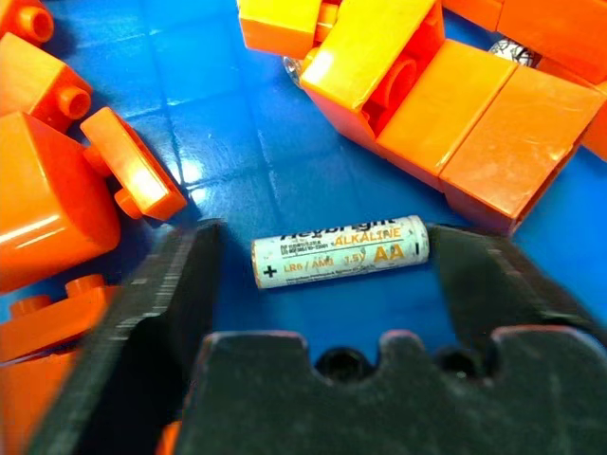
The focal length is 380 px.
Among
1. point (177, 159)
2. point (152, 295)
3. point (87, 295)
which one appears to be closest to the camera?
point (152, 295)

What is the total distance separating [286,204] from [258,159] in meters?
0.02

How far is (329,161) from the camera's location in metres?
0.11

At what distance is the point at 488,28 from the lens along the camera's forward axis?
0.339ft

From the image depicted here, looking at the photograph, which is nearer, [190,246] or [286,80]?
[190,246]

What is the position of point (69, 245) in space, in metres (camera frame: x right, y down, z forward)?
(-0.052, 0.004, 0.084)

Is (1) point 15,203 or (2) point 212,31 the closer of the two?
(1) point 15,203

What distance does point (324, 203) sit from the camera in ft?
0.36

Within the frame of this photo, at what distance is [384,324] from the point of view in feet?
0.34

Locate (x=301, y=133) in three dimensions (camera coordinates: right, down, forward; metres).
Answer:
(0.001, -0.028, 0.113)

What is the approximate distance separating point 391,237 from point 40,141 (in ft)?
0.28

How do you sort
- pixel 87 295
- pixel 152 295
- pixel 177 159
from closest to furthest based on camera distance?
1. pixel 152 295
2. pixel 87 295
3. pixel 177 159

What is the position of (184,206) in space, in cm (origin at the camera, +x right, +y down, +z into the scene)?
(-3.3, -0.6, 10.8)

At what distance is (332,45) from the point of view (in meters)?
0.08

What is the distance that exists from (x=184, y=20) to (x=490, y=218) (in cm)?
10.8

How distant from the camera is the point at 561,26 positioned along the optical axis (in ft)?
0.29

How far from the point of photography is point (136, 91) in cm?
11.5

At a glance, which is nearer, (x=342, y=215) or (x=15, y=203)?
(x=15, y=203)

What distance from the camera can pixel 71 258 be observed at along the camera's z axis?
8.7 centimetres

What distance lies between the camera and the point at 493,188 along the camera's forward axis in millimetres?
79

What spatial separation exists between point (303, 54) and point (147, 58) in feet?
0.18

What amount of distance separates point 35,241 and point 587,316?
108 mm

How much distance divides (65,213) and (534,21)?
0.394 ft
